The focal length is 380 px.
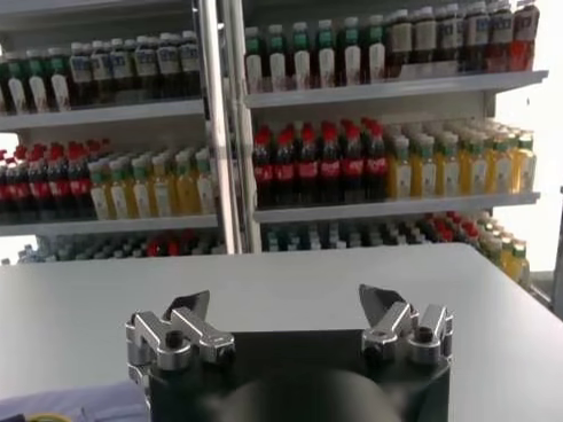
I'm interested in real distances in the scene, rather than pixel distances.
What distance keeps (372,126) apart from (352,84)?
0.153 metres

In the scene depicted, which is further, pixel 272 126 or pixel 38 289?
pixel 272 126

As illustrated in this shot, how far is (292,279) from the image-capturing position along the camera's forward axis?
0.582 m

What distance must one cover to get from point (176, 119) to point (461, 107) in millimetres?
1098

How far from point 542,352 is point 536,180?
96.0 centimetres

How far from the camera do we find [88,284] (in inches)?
24.16

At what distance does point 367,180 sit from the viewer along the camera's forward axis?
3.924 feet

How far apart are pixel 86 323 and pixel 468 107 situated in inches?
57.71

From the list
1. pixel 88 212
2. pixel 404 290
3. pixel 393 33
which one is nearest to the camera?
pixel 404 290

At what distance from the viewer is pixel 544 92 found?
1.400m

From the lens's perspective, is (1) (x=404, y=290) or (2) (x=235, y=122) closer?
(1) (x=404, y=290)

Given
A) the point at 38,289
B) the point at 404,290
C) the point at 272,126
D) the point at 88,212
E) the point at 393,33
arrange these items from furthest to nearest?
the point at 272,126, the point at 88,212, the point at 393,33, the point at 38,289, the point at 404,290

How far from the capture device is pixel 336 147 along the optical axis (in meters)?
1.177

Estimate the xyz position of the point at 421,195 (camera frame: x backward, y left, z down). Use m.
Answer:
(-1.179, -0.432, -0.048)

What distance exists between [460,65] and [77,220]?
1.315 meters

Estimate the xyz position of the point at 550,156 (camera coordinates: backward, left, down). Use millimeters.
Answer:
(-1461, -1034, -209)

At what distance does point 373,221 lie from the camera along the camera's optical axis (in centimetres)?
143.7

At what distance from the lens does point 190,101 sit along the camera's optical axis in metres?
1.151

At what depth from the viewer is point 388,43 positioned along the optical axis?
1.134 m

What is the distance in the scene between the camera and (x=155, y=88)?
3.967 ft

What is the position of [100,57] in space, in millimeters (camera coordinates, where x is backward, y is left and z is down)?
(-1175, 564, -476)

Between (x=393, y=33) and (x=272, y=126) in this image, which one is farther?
(x=272, y=126)

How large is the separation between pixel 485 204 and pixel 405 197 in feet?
0.772
